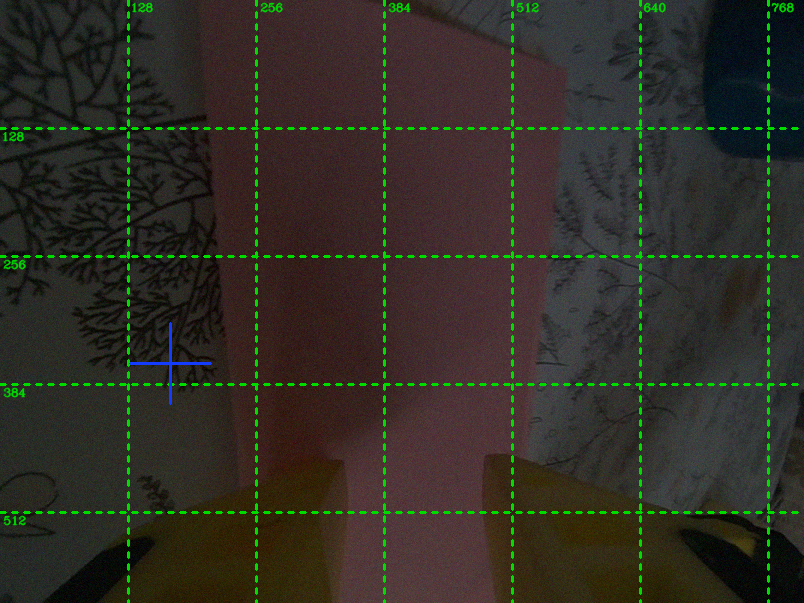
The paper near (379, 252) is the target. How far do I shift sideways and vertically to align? That's 8 millimeters to the left and 37 millimeters up.
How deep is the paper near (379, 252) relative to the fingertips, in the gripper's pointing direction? 27 millimeters in the pointing direction.
